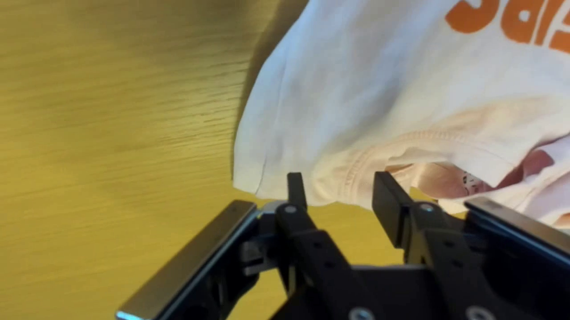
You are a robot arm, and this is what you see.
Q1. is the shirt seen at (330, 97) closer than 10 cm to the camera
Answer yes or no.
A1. No

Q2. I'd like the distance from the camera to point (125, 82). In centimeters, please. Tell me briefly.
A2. It's roughly 17.7 cm from the lens.

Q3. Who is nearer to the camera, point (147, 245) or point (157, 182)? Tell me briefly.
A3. Pretty sure it's point (157, 182).

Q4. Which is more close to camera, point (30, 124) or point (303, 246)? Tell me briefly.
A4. The nearer one is point (303, 246).

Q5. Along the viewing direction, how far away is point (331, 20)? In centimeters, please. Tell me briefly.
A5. Around 15.5 cm.

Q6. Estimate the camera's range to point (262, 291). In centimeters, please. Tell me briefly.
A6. Around 36.1 cm.

